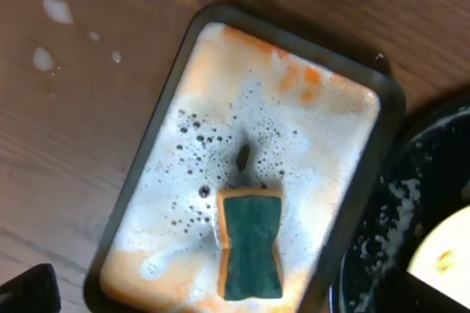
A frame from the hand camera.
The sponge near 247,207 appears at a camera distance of 32.1 centimetres.
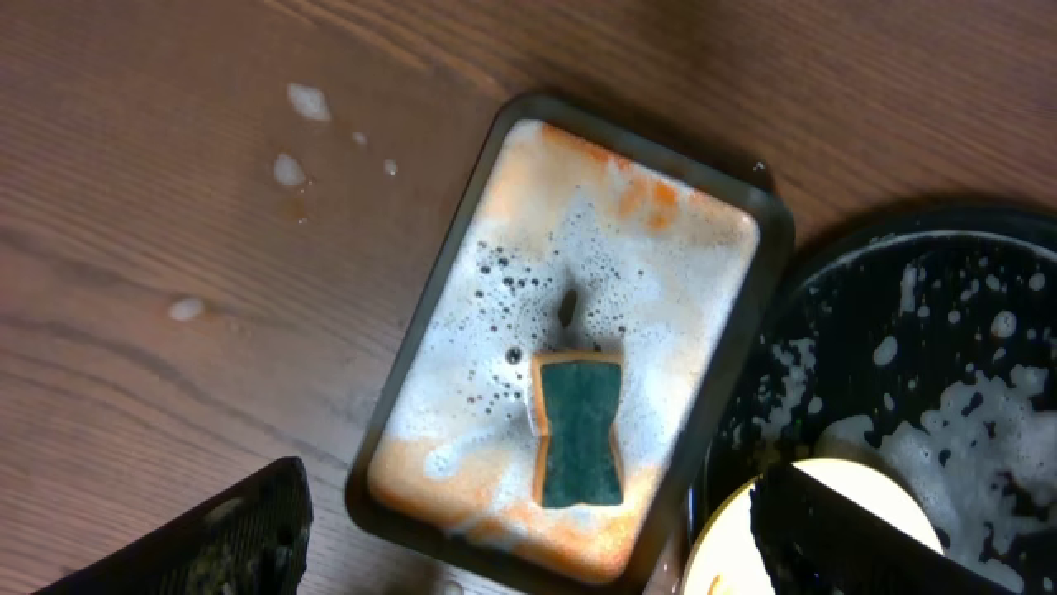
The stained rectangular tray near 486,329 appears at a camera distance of 34.0 centimetres.
